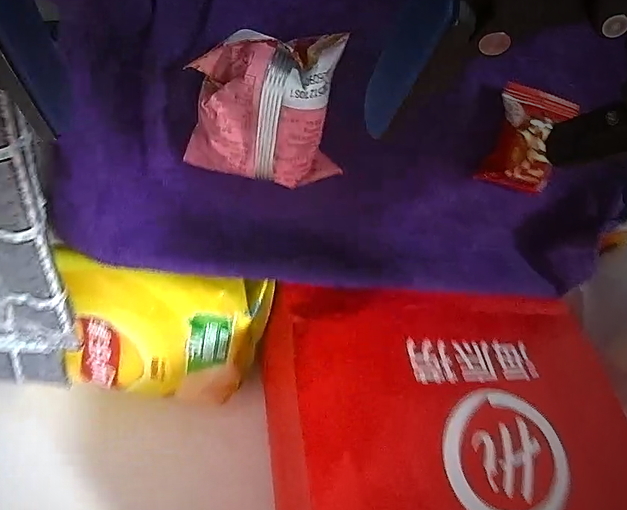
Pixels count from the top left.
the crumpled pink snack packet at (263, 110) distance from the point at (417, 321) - 155 millimeters.
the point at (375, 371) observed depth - 235 millimeters.
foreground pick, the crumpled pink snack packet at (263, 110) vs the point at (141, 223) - The crumpled pink snack packet at (263, 110).
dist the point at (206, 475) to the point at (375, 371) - 147 millimeters.
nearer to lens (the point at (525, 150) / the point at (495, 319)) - The point at (525, 150).
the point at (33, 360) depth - 248 millimeters.
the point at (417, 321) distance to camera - 269 millimeters.
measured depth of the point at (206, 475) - 284 millimeters.
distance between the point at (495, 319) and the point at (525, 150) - 113 millimeters.
